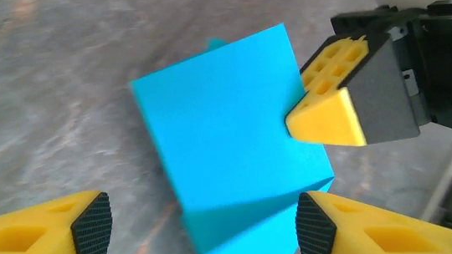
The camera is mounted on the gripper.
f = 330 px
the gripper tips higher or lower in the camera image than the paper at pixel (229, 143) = Lower.
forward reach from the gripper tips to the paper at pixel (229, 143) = 8.1 centimetres.
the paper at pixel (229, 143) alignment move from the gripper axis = Right by 1.4 centimetres, then down by 3.7 centimetres.
